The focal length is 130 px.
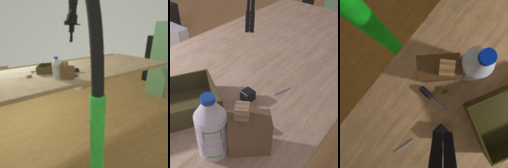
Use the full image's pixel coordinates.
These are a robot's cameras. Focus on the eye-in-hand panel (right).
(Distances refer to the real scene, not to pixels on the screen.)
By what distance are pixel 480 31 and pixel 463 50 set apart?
75mm

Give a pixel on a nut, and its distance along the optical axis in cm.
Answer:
(445,92), 36.1 cm

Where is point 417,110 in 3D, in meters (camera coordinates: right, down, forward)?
(-0.018, 0.079, 0.381)

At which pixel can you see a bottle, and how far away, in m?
(474,62), 0.227 m

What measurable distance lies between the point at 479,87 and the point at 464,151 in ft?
0.661

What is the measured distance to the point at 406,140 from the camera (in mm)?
383

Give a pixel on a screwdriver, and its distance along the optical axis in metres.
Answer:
(430, 96), 0.359 metres

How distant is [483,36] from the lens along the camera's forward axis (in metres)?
0.360

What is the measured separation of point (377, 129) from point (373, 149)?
0.061 m

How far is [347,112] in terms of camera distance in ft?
4.394

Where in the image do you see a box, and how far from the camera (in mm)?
(432, 67), 278 mm

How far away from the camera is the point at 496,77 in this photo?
0.353m

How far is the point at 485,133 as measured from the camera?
1.155 ft

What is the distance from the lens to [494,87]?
354 millimetres

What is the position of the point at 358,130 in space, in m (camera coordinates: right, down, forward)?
(-0.190, 0.139, 0.401)

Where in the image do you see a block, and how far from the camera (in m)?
(447,68), 0.243 m

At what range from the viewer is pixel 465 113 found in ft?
1.191

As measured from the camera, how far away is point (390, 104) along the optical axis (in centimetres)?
39.1
